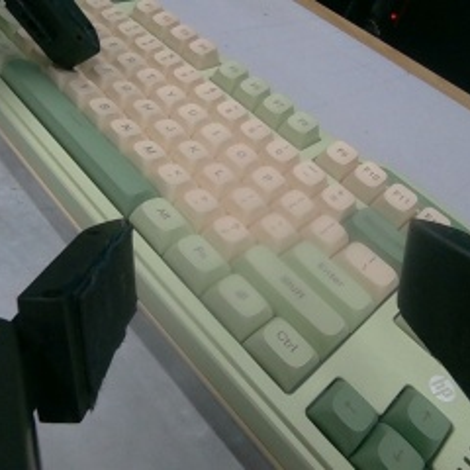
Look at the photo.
The Ctrl key at (279, 349) — how wide is it in reality (cm)?
Answer: 2.2
which one is more distant the green space bar at (104, 163) or the Ctrl key at (279, 349)
Answer: green space bar
Let's figure out how wide the green space bar at (104, 163) is. (in cm)
Answer: 1.8
The Ctrl key at (279, 349) is how far from the keyboard at (161, 141) (cm)?
Answer: 11.7
